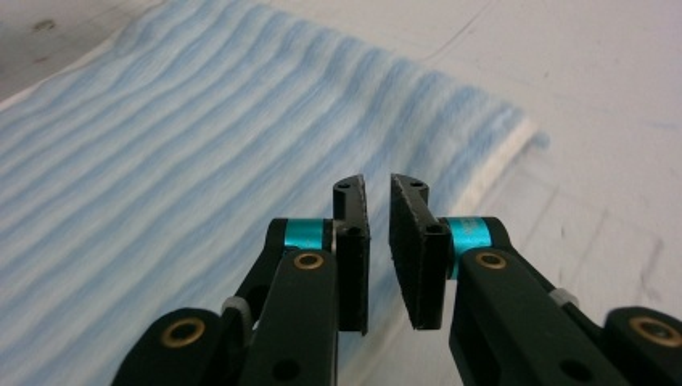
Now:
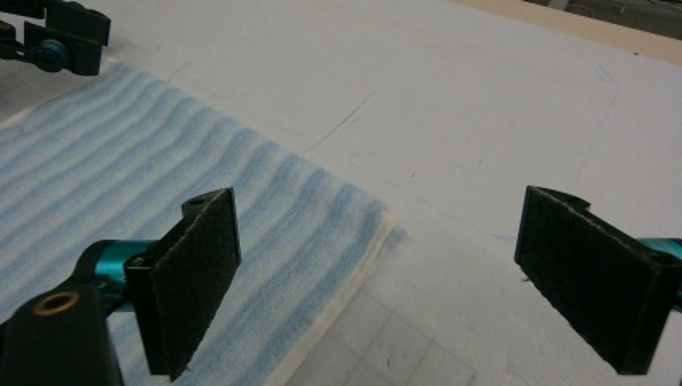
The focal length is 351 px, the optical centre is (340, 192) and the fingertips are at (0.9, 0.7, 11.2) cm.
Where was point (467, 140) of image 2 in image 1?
[596, 43]
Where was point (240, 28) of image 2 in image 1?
out of view
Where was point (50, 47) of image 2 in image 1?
out of view
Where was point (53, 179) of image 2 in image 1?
[162, 96]
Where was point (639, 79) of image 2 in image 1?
out of view
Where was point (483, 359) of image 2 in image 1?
[666, 228]
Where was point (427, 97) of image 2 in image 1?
[543, 7]
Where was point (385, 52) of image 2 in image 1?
out of view
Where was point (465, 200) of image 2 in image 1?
[608, 94]
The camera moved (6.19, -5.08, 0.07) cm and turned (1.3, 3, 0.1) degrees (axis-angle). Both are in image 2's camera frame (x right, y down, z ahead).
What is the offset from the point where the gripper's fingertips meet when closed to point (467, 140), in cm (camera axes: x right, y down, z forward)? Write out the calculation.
In image 1: (596, 43)
Lens distortion: small
Corrected for the turn = (596, 43) rotated by (-1.3, -3, -0.1) degrees = (566, 57)
Shift in x = 566 − 467 = 99 px
Pixels from centre = 566 − 340 = 226 px
Depth = (focal length × move right − pixels from centre × move ahead) ÷ shift = (351 × 6.19 − 226 × 0.07) ÷ 99 = (2172.69 − 15.82) ÷ 99 = 2156.87 ÷ 99 = 21.8 cm
Right of the camera = (x − centre x) × depth ÷ focal length = (467 − 340) × 21.8 ÷ 351 = 7.9 cm
Down from the camera = (y − centre y) × depth ÷ focal length = (140 − 192) × 21.8 ÷ 351 = -3.2 cm
Offset = (right, down, depth) − fingertips = (7.9, -3.2, 21.8) − (0.9, 0.7, 11.2) = (7.0, -3.9, 10.6) cm
If I closed now, would that point be between the fingertips? no
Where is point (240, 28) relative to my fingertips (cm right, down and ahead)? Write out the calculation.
In image 1: out of view, so can't triangulate
Estimated depth ≈ 30.7 cm
Right of the camera ≈ -8.8 cm
Down from the camera ≈ -14.5 cm
Offset = (right, down, depth) − fingertips = (-8.8, -14.5, 30.7) − (0.9, 0.7, 11.2) = (-9.7, -15.2, 19.5) cm
If I closed now, would that point be between the fingertips? no
